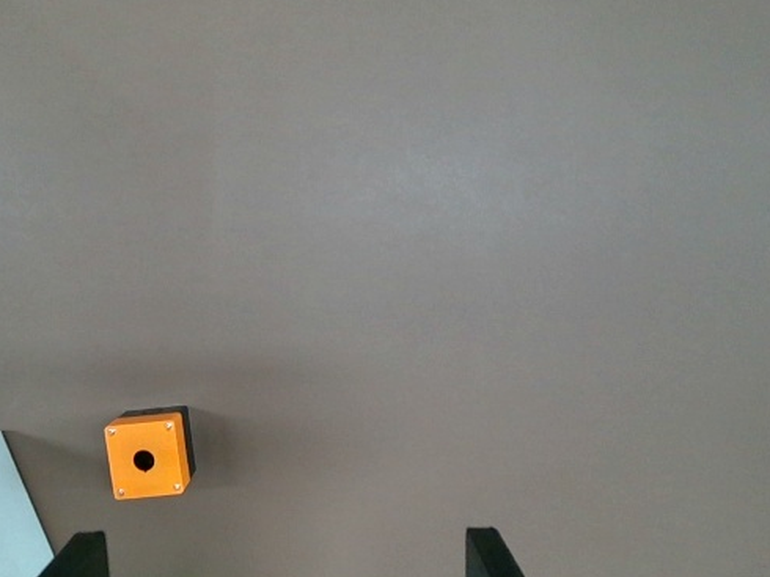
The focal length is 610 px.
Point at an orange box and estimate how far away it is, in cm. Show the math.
Pixel: (151, 453)
Opposite edges: (145, 411), (155, 495)
Apparent size = sqrt((155 - 145)^2 + (495 - 411)^2) = 85 px
Physical size: about 8.6 cm
Distance from the camera = focal length * physical size / apparent size = 610 * 8.6 / 85 = 61.7 cm
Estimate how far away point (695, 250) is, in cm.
64.4
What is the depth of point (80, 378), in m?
0.664
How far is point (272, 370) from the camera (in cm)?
66.2
